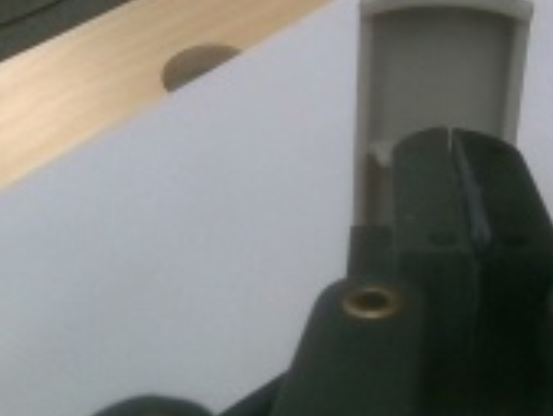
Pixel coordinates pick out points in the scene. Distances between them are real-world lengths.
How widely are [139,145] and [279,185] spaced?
0.069m

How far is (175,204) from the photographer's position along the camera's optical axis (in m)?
0.314

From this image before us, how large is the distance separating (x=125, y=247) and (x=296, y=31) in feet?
0.521

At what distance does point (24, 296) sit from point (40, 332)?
0.018 meters

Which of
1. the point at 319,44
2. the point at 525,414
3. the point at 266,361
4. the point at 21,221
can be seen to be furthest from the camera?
the point at 319,44

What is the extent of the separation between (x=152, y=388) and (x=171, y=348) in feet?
0.051

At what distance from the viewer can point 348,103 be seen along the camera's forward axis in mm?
350

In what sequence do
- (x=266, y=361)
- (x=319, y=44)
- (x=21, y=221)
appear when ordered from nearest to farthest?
(x=266, y=361) < (x=21, y=221) < (x=319, y=44)

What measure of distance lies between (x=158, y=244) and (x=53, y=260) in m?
0.040

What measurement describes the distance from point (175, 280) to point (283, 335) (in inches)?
1.95

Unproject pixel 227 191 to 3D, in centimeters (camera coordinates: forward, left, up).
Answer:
(31.8, 2.0, 0.8)

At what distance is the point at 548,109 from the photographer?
1.126ft

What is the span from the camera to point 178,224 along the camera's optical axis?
12.12 inches

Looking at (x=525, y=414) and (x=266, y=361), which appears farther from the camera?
(x=266, y=361)

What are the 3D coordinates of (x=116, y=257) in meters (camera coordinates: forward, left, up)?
(0.298, 0.062, -0.019)

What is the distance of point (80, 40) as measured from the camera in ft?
1.385

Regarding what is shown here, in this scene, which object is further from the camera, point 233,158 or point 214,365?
point 233,158

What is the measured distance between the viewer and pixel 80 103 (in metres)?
0.390

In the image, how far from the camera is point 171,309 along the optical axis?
282mm

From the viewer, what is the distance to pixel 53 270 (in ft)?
0.971

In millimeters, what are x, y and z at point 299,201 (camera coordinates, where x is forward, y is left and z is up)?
(313, -11, 3)

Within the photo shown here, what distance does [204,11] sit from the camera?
43.9cm
